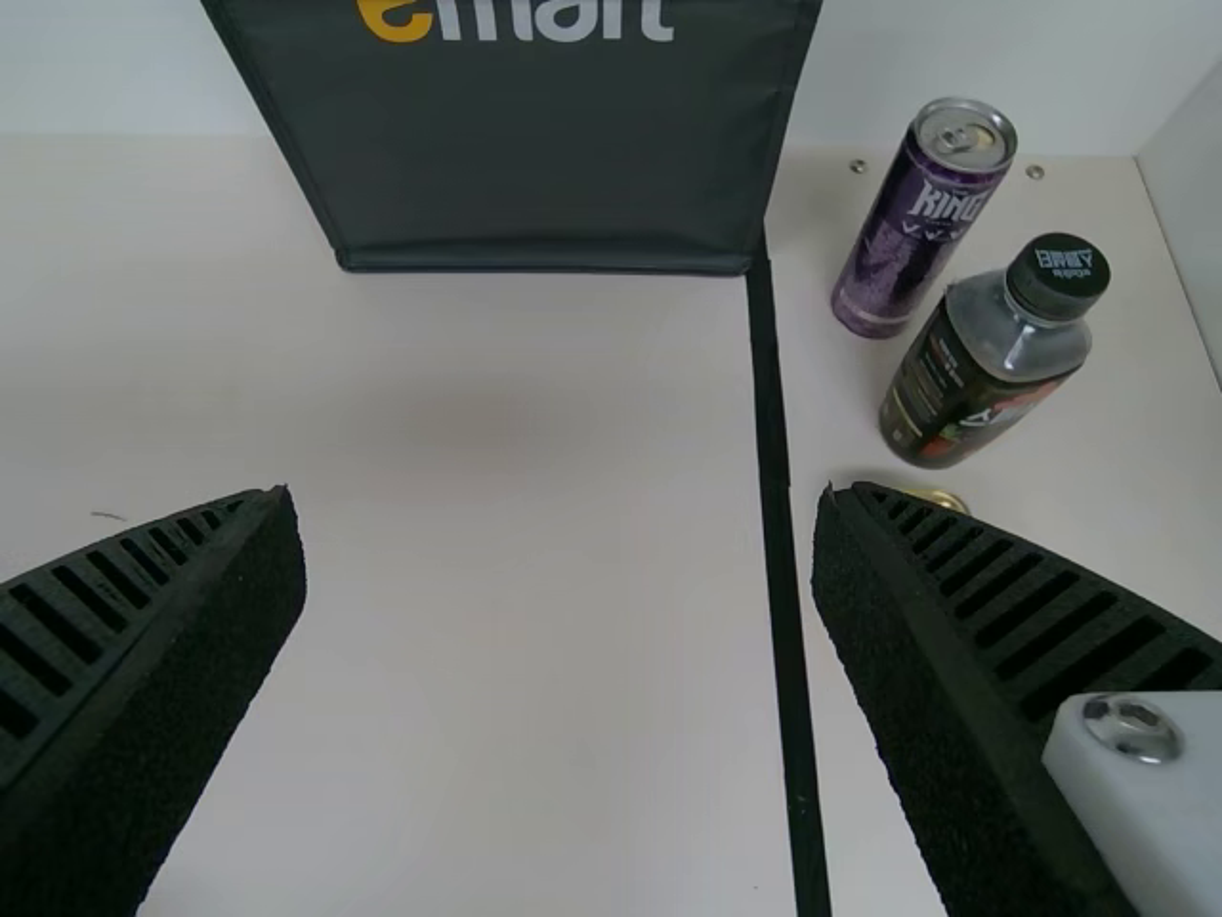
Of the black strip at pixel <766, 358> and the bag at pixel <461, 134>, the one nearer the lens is the bag.
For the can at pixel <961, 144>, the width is 2.0 inches.
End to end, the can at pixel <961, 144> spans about 6.1 inches.
